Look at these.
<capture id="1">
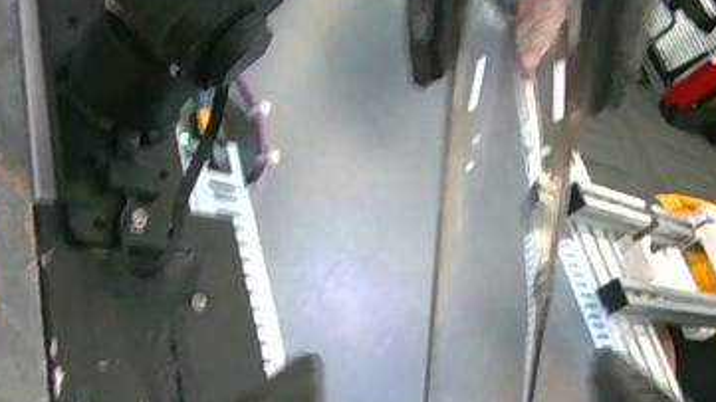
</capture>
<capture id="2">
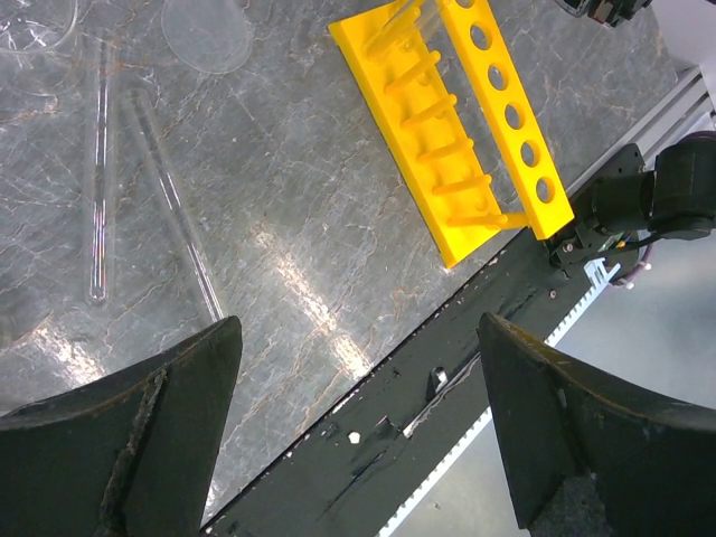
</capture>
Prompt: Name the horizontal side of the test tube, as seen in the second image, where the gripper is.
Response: right

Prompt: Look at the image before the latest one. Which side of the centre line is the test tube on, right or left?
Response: right

